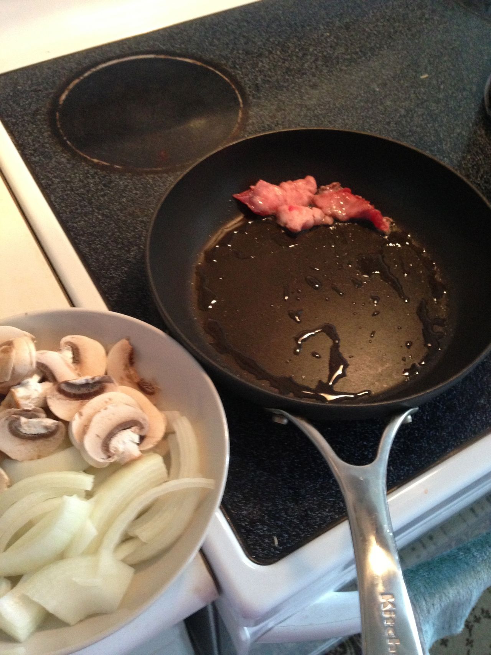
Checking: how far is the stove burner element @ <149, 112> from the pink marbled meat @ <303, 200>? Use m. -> 0.174 m
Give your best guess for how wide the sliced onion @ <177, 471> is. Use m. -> 0.017 m
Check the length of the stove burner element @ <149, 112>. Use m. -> 0.164 m
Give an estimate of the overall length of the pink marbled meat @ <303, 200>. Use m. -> 0.124 m
